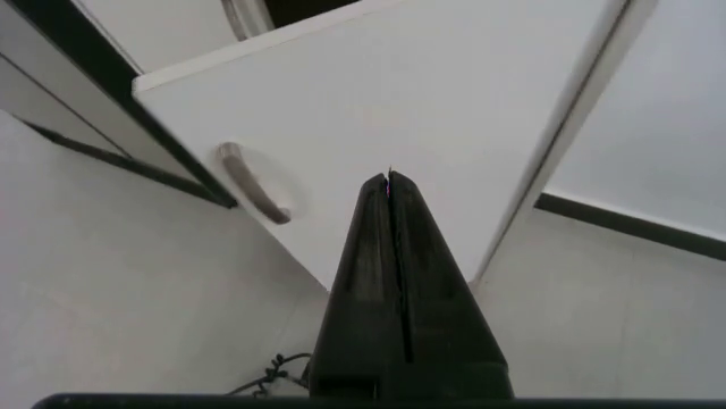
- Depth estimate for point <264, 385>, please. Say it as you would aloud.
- Thirty-three inches
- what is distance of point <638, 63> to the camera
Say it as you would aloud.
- Eighteen inches
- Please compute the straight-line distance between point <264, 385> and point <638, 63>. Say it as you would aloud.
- Thirty-five inches
